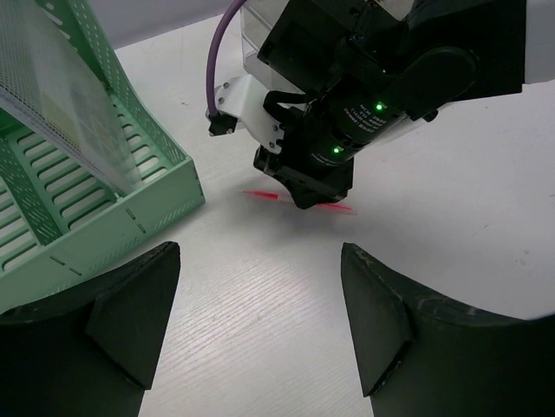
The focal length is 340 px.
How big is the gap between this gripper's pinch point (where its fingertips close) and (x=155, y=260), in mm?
46

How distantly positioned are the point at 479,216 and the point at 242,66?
0.410m

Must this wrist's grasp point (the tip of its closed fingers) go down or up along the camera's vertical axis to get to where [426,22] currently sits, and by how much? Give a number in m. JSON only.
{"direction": "up", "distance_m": 0.120}

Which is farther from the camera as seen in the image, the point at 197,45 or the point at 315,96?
the point at 197,45

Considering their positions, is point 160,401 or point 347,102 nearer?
point 347,102

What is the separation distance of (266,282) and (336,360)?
109 mm

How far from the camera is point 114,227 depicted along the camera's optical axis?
347 mm

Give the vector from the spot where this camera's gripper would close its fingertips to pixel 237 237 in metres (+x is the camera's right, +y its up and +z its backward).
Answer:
(-0.035, -0.014, -0.261)

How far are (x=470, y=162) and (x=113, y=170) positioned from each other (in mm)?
455

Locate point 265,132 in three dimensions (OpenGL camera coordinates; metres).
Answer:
(-0.005, 0.070, -0.299)

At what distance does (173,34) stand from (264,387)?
56.1 centimetres

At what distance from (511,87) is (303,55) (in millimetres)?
129

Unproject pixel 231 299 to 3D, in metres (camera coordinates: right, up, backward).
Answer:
(-0.044, -0.096, -0.376)

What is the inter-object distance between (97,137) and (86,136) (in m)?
0.032

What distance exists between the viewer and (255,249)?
404 millimetres

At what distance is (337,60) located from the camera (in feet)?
0.737

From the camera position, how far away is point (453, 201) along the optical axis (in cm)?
43.7

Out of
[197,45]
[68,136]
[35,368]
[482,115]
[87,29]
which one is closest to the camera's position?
[35,368]

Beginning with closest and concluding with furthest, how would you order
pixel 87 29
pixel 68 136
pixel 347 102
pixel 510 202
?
pixel 347 102, pixel 68 136, pixel 87 29, pixel 510 202

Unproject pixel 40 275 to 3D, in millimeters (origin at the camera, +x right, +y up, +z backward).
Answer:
(-223, -62, -326)

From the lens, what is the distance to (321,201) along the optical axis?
391 mm

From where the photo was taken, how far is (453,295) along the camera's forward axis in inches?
15.04

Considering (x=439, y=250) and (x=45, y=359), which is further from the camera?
(x=439, y=250)

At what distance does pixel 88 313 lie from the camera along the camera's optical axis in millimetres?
77

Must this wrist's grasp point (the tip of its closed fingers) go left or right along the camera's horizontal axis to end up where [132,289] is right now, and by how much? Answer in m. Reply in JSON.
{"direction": "left", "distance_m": 0.036}

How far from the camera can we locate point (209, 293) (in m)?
0.379

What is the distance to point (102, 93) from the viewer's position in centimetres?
46.1
